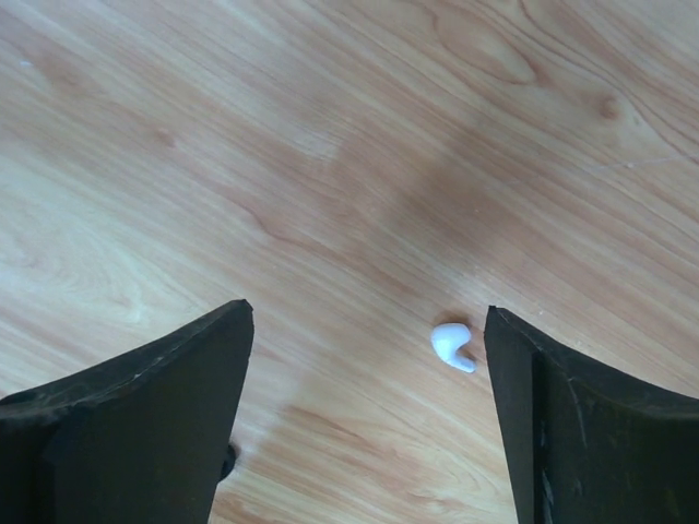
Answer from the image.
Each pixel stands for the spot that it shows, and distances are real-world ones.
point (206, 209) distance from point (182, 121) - 39 mm.
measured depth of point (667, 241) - 189 mm.
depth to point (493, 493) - 260 mm.
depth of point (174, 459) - 100 mm.
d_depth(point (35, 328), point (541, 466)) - 171 mm.
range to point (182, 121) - 204 mm.
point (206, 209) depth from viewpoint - 218 mm.
